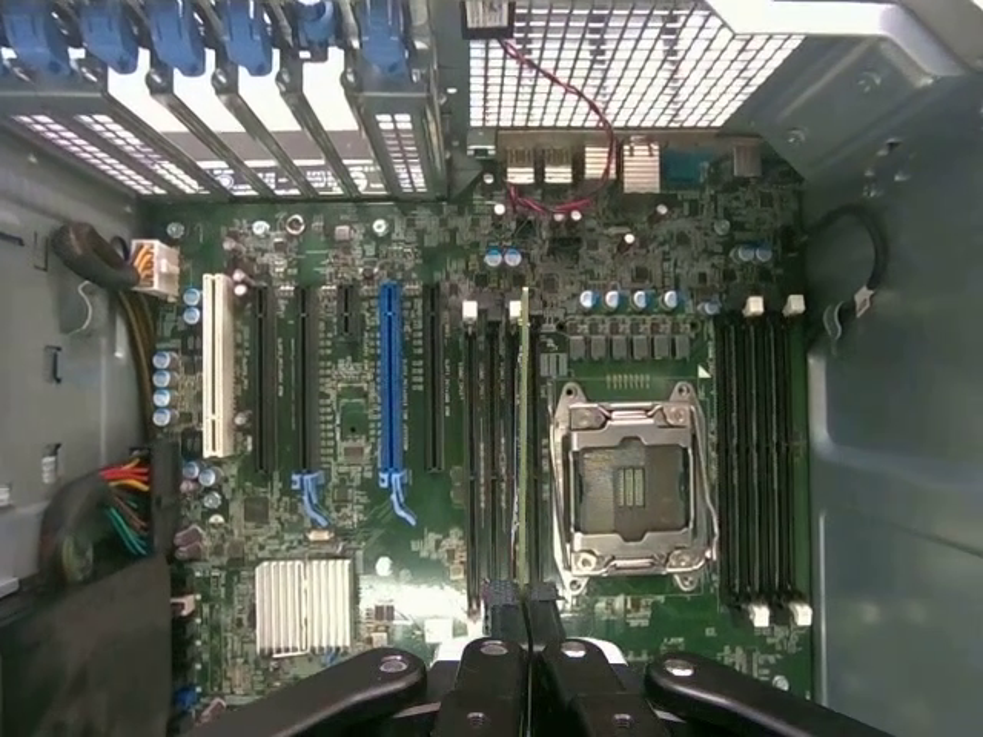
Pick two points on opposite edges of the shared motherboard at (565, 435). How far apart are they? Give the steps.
Physical size: about 30.7 cm
Opposite edges: (181, 450), (804, 427)
Apparent size = sqrt((804 - 181)^2 + (450 - 427)^2) = 623 px
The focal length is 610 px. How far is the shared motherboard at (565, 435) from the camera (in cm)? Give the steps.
Distance from the camera = focal length * physical size / apparent size = 610 * 30.7 / 623 = 30.1 cm
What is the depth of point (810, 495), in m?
0.302
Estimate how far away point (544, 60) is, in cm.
21.0
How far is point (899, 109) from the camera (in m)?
0.195
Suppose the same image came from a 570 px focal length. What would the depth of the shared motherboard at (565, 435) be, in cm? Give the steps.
Distance from the camera = focal length * physical size / apparent size = 570 * 30.7 / 623 = 28.1 cm
